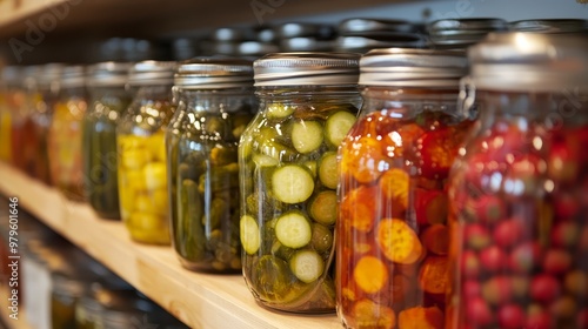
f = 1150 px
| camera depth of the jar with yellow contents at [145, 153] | 112.0 centimeters |
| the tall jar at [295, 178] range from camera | 82.5 centimeters |
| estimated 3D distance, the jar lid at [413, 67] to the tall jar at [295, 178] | 15.3 centimeters |
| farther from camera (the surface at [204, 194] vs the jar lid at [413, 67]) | The surface at [204, 194] |
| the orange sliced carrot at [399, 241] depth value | 72.4 centimeters |
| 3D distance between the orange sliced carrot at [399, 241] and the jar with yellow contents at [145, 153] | 45.3 centimeters |
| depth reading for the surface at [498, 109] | 65.0 centimeters |
